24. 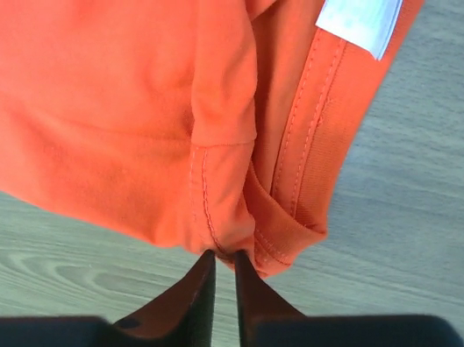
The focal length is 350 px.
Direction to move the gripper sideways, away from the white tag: left.
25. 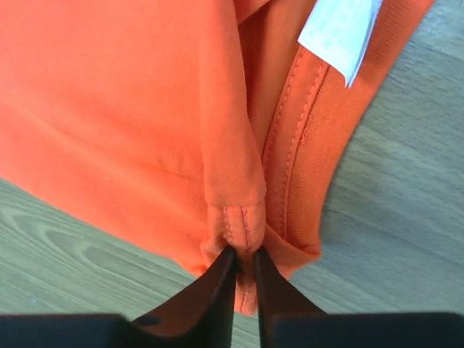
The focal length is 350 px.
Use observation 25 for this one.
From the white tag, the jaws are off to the left as seen in the photo.
